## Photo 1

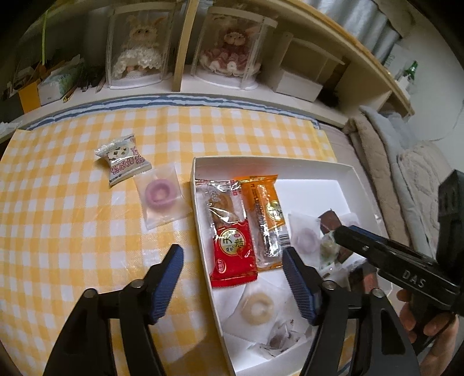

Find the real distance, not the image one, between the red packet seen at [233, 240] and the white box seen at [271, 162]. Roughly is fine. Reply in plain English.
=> Looks like 0.12 m.
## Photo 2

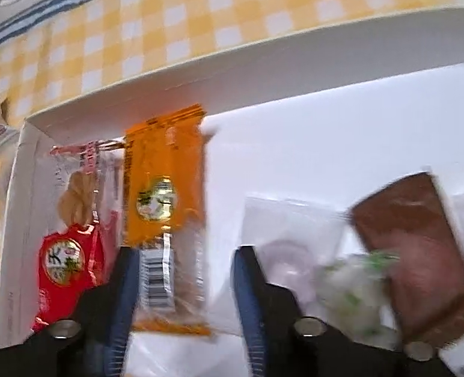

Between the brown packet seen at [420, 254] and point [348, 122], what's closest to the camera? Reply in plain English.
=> The brown packet seen at [420, 254] sits closer.
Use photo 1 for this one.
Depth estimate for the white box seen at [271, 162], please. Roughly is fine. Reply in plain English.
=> 0.25 m, roughly.
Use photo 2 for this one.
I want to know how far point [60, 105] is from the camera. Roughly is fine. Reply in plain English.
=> Around 0.21 m.
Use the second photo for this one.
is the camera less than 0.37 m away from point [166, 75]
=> Yes
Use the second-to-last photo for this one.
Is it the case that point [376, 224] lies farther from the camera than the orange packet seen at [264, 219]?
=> Yes
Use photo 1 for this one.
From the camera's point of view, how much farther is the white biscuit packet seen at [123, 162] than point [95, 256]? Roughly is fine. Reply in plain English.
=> The white biscuit packet seen at [123, 162] is farther by 0.04 m.
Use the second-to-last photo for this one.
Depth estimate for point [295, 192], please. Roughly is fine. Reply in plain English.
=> Its depth is about 0.29 m.
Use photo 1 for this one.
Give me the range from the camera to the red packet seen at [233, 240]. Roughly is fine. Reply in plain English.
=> About 0.20 m.
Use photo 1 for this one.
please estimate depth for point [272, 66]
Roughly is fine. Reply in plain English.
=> Roughly 0.42 m from the viewpoint.
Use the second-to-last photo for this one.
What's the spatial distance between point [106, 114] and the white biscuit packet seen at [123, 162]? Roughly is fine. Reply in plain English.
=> I get 0.14 m.
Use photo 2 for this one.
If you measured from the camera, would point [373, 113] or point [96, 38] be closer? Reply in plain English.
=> I'd say point [373, 113].
